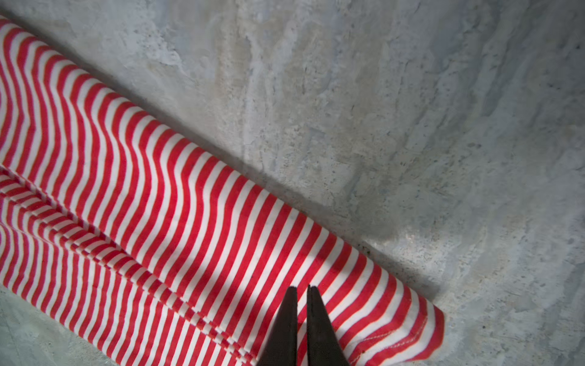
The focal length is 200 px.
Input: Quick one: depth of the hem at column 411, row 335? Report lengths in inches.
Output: 4.0 in.
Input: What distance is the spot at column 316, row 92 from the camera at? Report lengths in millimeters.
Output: 101 mm.
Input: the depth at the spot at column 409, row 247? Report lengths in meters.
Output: 0.111 m.
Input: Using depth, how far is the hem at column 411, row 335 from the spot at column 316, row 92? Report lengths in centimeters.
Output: 12.2 cm.
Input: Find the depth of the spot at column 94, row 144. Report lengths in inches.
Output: 4.8 in.
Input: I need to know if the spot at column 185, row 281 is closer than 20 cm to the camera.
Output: Yes.
